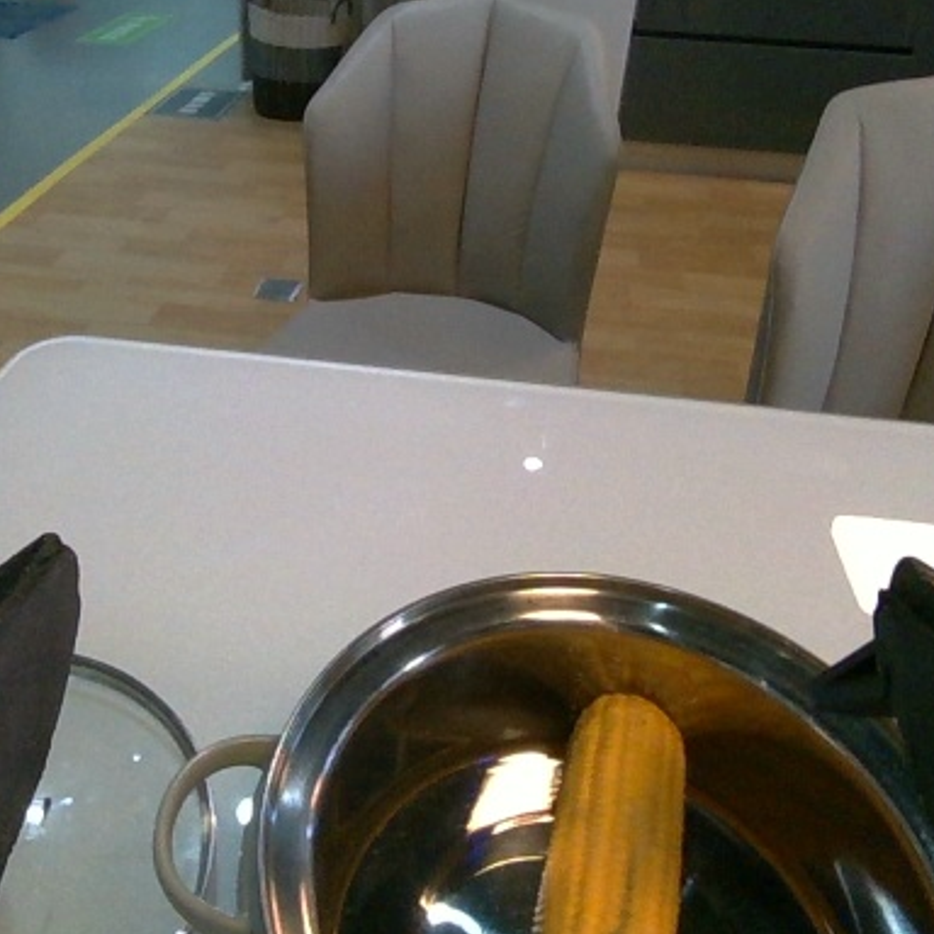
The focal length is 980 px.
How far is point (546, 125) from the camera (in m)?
1.42
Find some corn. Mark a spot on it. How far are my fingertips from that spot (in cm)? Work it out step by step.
Where the fingertips would meet: pixel (470, 578), depth ~ 10.2 cm
Corn: pixel (609, 823), depth ~ 34.1 cm
Ahead = object depth - fingertip depth = 34.1 - 10.2 = 23.9 cm
Right of the fingertips ~ 7.0 cm
Down from the fingertips ~ 13.7 cm
Distance = sqrt(ahead**2 + right**2 + down**2) = sqrt(23.9**2 + 7.0**2 + 13.7**2) = 28.4 cm
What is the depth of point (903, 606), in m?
0.10
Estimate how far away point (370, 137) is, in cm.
148.2
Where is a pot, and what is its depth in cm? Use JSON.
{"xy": [339, 752], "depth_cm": 34.3}
